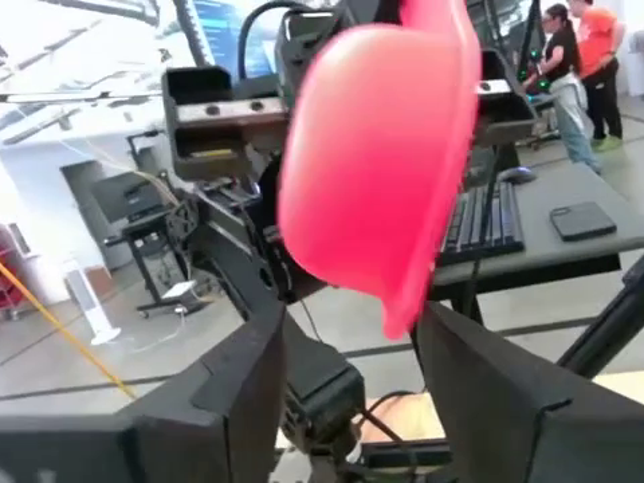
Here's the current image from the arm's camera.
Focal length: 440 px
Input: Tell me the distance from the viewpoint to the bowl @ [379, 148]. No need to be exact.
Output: about 8 cm
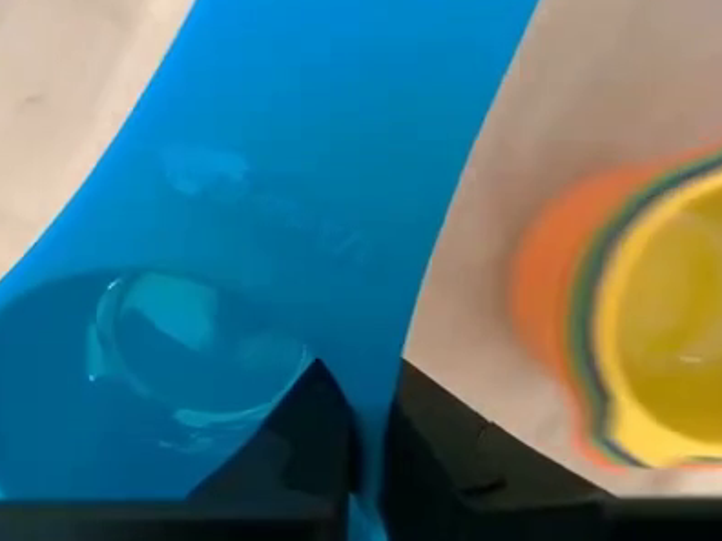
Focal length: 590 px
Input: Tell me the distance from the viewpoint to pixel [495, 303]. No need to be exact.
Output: about 20 cm
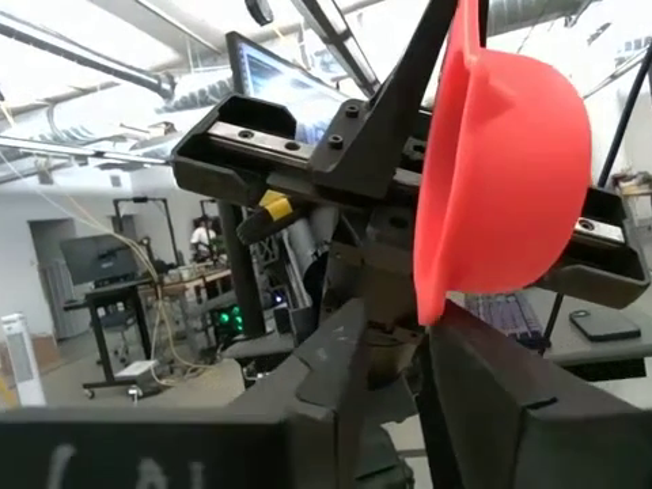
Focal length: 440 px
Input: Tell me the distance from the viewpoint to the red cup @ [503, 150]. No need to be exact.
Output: about 7 cm
